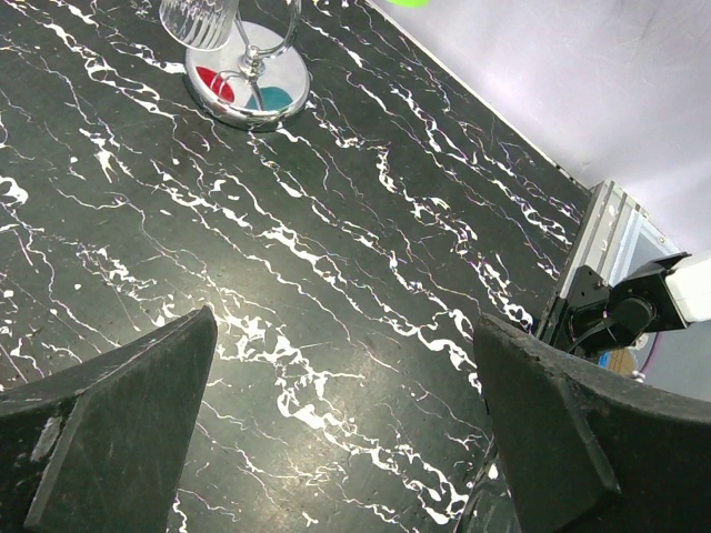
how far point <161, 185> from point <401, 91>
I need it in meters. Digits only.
0.353
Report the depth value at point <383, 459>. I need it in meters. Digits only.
0.414
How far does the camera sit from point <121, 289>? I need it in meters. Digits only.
0.382
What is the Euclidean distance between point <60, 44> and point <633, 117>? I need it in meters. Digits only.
0.721
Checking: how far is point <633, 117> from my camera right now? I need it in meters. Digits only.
0.611
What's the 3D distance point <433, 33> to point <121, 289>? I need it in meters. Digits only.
0.574
